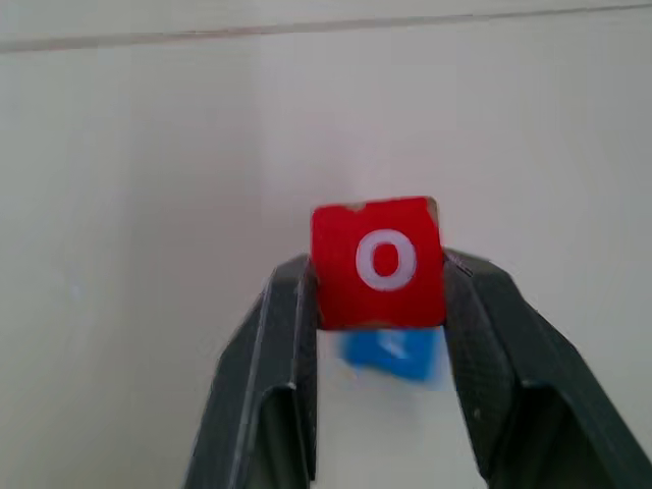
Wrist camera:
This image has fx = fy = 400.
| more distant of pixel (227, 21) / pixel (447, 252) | pixel (227, 21) |
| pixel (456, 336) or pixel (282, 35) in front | pixel (456, 336) |
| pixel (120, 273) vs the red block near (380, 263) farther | pixel (120, 273) |
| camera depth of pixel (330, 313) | 97 mm |
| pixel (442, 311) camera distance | 94 mm |
